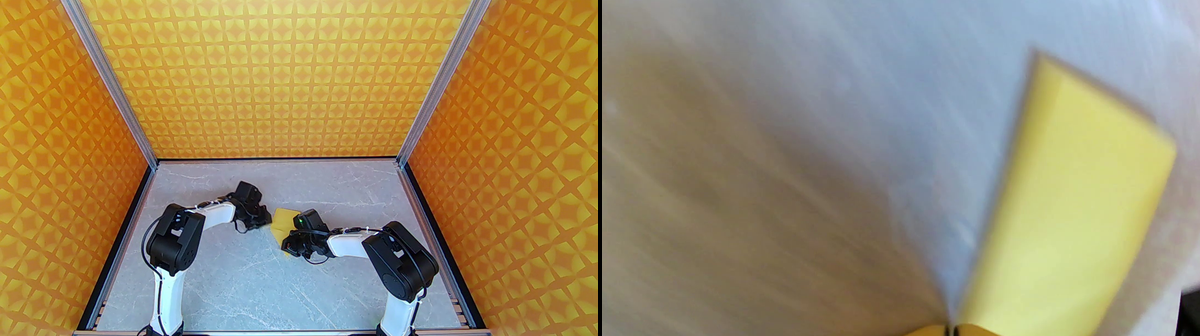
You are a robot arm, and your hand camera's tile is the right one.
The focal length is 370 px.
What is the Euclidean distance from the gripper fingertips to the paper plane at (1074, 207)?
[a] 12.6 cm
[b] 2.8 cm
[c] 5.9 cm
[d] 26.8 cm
c
